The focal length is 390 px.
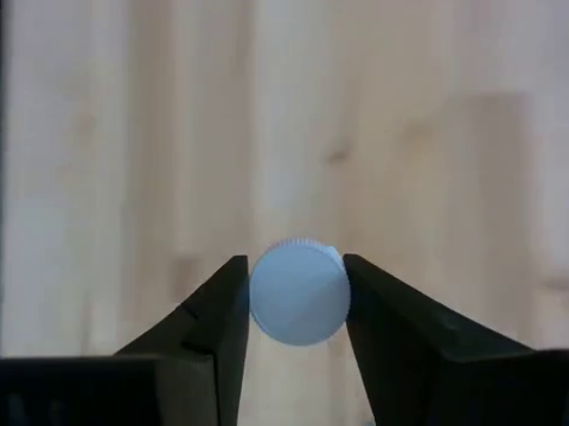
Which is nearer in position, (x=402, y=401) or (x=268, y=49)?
(x=402, y=401)

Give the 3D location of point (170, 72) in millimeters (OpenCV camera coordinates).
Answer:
(-60, -73, 196)

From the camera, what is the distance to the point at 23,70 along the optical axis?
20.1 centimetres

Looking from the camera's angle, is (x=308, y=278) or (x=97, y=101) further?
(x=97, y=101)

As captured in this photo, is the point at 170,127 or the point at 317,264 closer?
the point at 317,264

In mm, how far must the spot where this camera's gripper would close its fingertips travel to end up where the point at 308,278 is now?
17

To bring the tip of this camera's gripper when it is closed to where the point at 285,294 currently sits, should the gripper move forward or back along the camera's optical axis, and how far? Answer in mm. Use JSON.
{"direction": "back", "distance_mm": 17}

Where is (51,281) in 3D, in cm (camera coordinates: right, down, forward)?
(-12.2, 3.6, 19.4)

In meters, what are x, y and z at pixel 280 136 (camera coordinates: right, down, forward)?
(-0.002, -0.038, 0.191)

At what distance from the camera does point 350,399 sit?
182 mm

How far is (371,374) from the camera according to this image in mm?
89

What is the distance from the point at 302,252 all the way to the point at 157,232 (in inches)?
4.73

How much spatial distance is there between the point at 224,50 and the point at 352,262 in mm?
142

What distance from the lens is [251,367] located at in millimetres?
186

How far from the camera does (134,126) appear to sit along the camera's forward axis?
19.5cm

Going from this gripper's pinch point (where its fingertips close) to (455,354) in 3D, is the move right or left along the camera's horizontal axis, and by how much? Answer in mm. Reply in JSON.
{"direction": "right", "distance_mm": 21}

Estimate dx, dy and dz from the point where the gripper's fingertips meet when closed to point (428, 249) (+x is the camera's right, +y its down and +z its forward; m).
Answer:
(0.062, 0.000, 0.074)

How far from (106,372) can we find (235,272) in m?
0.058

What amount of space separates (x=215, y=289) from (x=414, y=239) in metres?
0.128

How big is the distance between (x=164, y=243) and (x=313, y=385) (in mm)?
100

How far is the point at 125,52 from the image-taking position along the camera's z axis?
197 millimetres

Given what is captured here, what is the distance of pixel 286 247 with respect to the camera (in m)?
0.095

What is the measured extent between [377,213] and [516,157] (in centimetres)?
6.9

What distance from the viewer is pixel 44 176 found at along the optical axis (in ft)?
0.647

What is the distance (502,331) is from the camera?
18.0 cm
